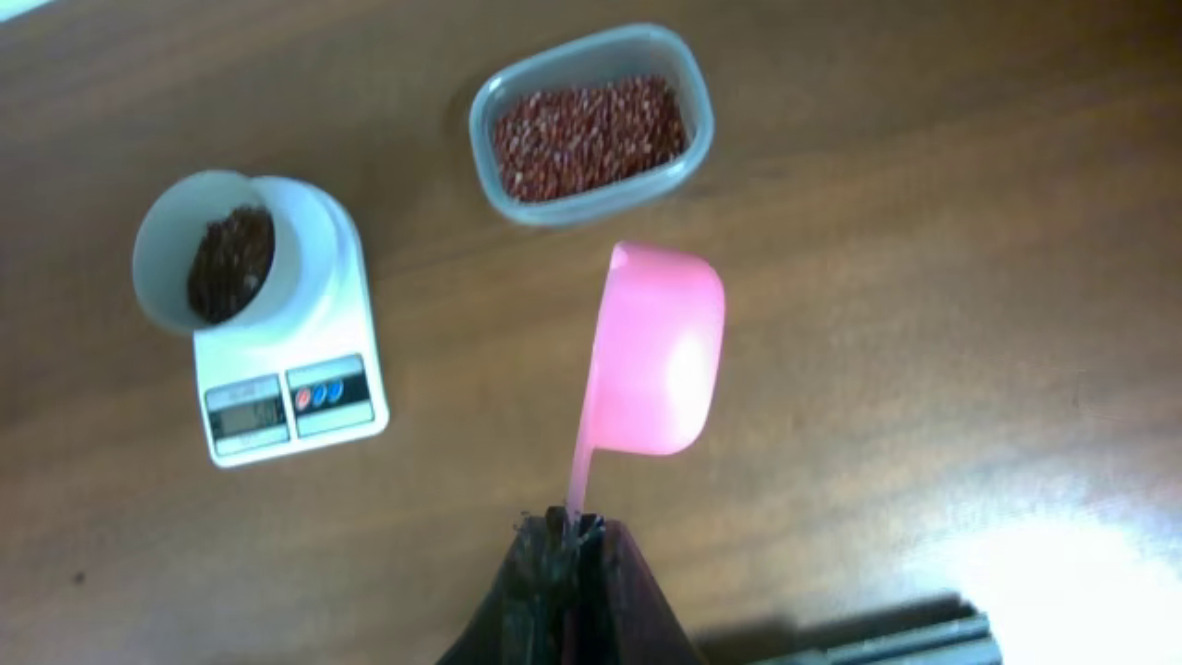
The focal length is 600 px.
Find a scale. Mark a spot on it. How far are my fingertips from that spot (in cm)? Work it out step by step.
Where the fingertips would meet: pixel (584, 551), depth ≈ 9.5 cm
Scale: pixel (289, 370), depth ≈ 47.2 cm
Forward = object depth - fingertip depth = 47.2 - 9.5 = 37.7 cm
Right of the fingertips ≈ -23.4 cm
Down from the fingertips ≈ -0.4 cm
Straight-line distance = √(forward² + right² + down²) = √(37.7² + (-23.4)² + (-0.4)²) = 44.4 cm
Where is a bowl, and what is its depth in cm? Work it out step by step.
Position in the image: (641, 48)
Edge pixels: (477, 166), (706, 89)
Span in the image = √((706 - 477)² + (166 - 89)²) = 242 px
Real span ≈ 16.3 cm
Distance from the camera = focal length × real span / span in the image = 600 × 16.3 / 242 = 40.4 cm
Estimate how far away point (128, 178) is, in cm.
56.3
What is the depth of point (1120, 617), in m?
0.370
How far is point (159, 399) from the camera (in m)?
0.514
